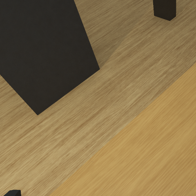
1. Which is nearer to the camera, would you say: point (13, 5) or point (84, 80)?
point (13, 5)
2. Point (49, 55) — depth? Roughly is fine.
5 feet
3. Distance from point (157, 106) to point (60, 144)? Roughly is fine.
3 feet
